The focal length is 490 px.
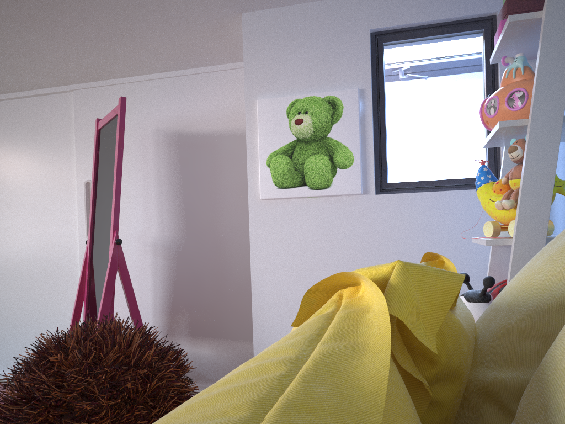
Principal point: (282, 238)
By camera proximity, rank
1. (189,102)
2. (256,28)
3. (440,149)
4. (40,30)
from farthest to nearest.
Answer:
(189,102) → (40,30) → (256,28) → (440,149)

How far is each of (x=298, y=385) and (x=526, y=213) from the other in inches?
44.9

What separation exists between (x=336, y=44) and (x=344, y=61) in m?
0.08

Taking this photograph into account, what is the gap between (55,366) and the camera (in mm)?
410

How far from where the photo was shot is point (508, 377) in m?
0.50

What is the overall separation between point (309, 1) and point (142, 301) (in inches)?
70.0

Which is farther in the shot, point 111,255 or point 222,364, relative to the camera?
point 222,364

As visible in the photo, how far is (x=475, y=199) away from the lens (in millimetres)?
1944

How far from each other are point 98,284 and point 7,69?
4.50ft

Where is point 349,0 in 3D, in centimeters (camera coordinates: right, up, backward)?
(28, 100, -206)

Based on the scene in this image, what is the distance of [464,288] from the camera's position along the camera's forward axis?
1961 millimetres

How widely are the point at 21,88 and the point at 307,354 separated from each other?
3.16 meters

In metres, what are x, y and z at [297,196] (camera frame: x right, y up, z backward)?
(0.07, 0.18, -2.12)

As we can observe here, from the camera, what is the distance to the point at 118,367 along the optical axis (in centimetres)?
44

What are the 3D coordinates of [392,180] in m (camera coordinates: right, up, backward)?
(0.47, 0.25, -2.09)

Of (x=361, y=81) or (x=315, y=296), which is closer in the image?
(x=315, y=296)

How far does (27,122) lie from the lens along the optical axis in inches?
117

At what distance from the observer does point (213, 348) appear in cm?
265

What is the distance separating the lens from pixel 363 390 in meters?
0.28

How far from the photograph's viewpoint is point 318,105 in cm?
209

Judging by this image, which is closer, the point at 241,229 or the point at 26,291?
the point at 241,229

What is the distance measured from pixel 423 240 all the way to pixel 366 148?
449 millimetres

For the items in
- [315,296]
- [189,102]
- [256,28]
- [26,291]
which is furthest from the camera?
[26,291]
